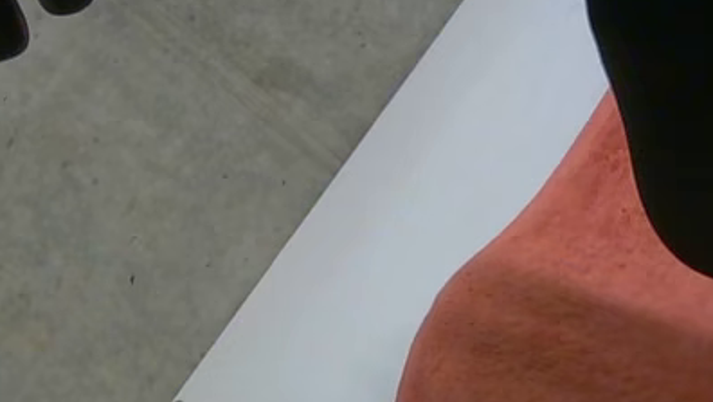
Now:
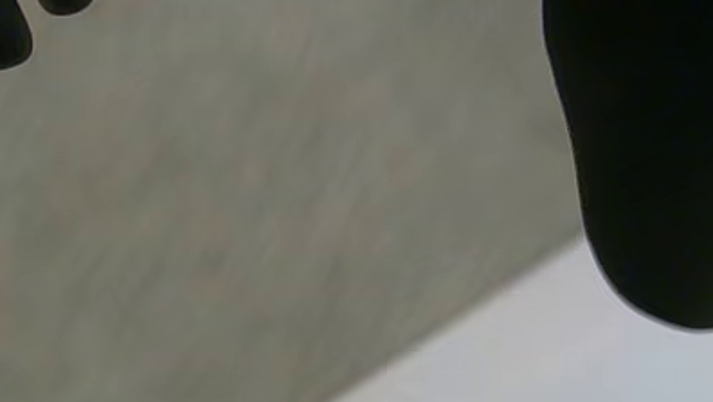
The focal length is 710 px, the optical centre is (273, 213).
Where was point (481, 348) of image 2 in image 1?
[274, 294]
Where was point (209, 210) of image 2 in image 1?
out of view
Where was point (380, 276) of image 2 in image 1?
[178, 264]
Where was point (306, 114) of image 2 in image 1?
[49, 148]
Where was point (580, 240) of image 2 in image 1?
[345, 163]
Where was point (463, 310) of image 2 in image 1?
[266, 264]
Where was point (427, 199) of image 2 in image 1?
[192, 180]
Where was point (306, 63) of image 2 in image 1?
[31, 103]
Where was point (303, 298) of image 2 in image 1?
[115, 310]
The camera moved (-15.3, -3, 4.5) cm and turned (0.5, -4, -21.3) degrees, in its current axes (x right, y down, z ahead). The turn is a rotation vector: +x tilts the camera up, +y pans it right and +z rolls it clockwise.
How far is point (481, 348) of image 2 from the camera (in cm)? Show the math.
Same point in image 1: (274, 294)
Lens distortion: small
Corrected for the turn = (274, 294) rotated by (-0.5, 4, 21.3) degrees = (292, 304)
Disparity in x = 292 - 481 = -189 px
Pixels from centre = 292 - 273 = 19 px
Depth = (focal length × move right - pixels from centre × move ahead) / disparity = (710 × (-15.3) - 19 × 4.5) / (-189) = (-10863 - 85.5) / (-189) = -10948.5 / (-189) = 57.9 cm
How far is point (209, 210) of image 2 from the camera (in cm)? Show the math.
Same point in image 1: out of view, so can't triangulate
Depth by eye ≈ 60.5 cm
